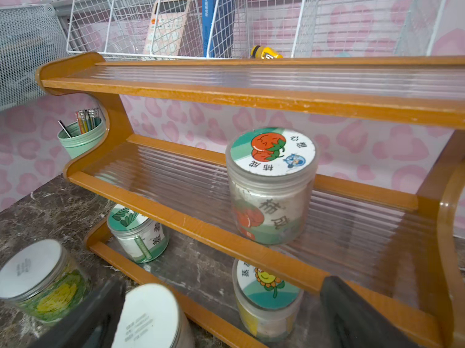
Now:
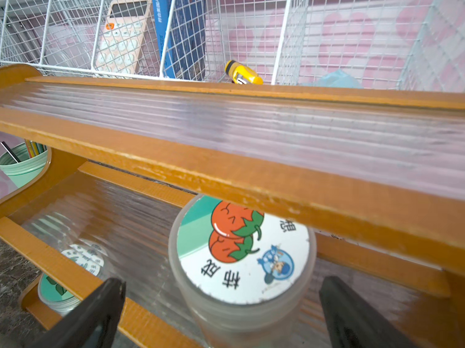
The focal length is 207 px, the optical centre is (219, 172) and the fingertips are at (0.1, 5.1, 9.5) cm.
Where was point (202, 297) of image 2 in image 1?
[250, 175]
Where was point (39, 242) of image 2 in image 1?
[111, 185]
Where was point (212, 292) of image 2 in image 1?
[257, 172]
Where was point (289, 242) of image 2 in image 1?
[302, 151]
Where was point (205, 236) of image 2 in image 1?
[248, 151]
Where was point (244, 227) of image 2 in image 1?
[273, 147]
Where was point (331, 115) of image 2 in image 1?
[335, 72]
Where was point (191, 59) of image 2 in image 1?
[225, 45]
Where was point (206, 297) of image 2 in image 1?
[253, 174]
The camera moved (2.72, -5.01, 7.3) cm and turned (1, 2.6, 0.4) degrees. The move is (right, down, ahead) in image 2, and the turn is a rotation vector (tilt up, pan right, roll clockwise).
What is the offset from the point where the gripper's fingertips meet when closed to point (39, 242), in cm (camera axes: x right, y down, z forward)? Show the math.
Match in image 1: (111, 185)
Lens distortion: small
With the camera's turn undone = (111, 185) rotated by (-1, -2.6, -0.4) degrees = (99, 190)
Shift in x = 99 - 39 = 60 px
Pixels from centre = 99 - 219 = -120 px
Depth = (focal length * move right - pixels from centre * move ahead) / shift = (207 * 2.72 - (-120) * 7.3) / 60 = (563.04 - (-876)) / 60 = 1439.04 / 60 = 24.0 cm
Right of the camera ~ -21.0 cm
Down from the camera ~ 7.7 cm
Offset = (right, down, depth) - fingertips = (-21.0, 7.7, 24.0) - (0.1, 5.1, 9.5) = (-21.1, 2.6, 14.5) cm
Would the fingertips close on that exact spot? no
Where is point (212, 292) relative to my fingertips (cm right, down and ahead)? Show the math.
Match in image 1: (257, 172)
Lens distortion: small
With the camera's turn undone = (257, 172) rotated by (-1, -2.6, -0.4) degrees = (247, 175)
Shift in y = 175 - 292 = -117 px
Pixels from centre = 175 - 172 = 3 px
Depth = (focal length * move down - pixels from centre * move ahead) / shift = (207 * (-5.01) - 3 * 7.3) / (-117) = (-1037.07 - 21.9) / (-117) = -1058.97 / (-117) = 9.1 cm
Right of the camera ~ -0.3 cm
Down from the camera ~ 4.9 cm
Offset = (right, down, depth) - fingertips = (-0.3, 4.9, 9.1) - (0.1, 5.1, 9.5) = (-0.4, -0.2, -0.4) cm
Would the fingertips close on that exact spot? yes
